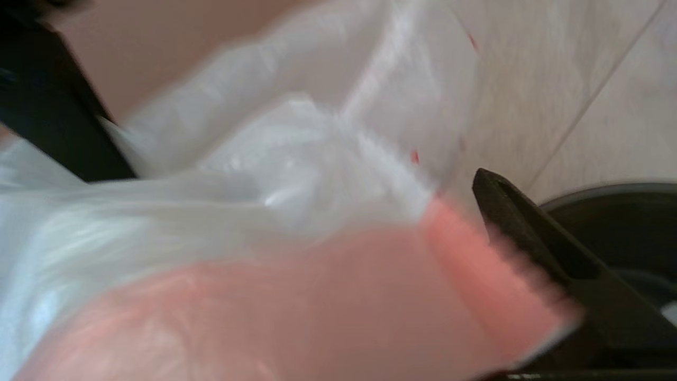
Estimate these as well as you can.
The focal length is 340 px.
Please tell me the depth of the spot at pixel [73, 28] as seen from the camera. Roughly is fine. Answer in a sentence.
=> Looking through the camera, the spot at pixel [73, 28] is about 362 mm away.
distance from camera to the spot at pixel [553, 189]? Roughly is fine. Answer in a sentence.
=> From where the picture was taken, the spot at pixel [553, 189] is about 491 mm away.
Depth check: which is nearer the camera, the spot at pixel [167, 67] or the spot at pixel [662, 289]? Answer in a sentence.
=> Weighing the spot at pixel [167, 67] against the spot at pixel [662, 289] for camera distance, the nearer is the spot at pixel [662, 289].
Next, the distance between the spot at pixel [662, 289] and the spot at pixel [167, 67]. Roughly is fine. Answer in a sentence.
=> The spot at pixel [167, 67] lies at a distance from the spot at pixel [662, 289] of about 623 mm.
Report the point-to-point distance between the spot at pixel [553, 189] and the spot at pixel [73, 28]. Roughly is fine. Answer in a sentence.
=> The segment joining the spot at pixel [553, 189] and the spot at pixel [73, 28] has a length of 639 mm.
